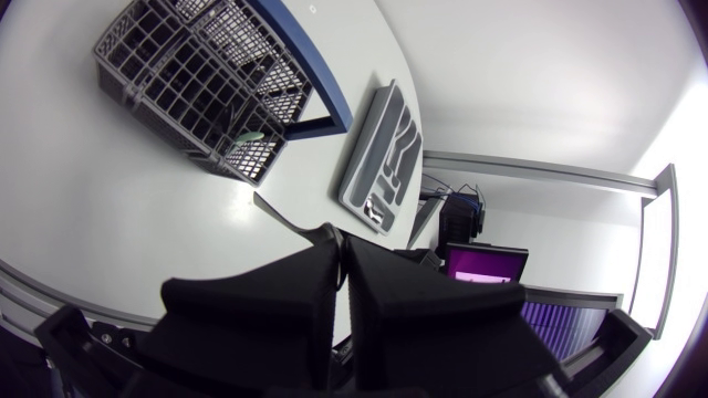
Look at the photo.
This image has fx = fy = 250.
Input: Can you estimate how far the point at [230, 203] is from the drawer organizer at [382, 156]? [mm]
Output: Somewhere around 399mm.
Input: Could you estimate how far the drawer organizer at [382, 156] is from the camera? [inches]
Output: 24.7in, roughly.
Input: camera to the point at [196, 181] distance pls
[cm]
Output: About 30.0cm.
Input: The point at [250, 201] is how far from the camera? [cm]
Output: Estimated at 37.8cm.
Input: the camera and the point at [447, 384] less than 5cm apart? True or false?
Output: true
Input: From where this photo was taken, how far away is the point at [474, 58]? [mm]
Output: It's roughly 699mm from the lens.
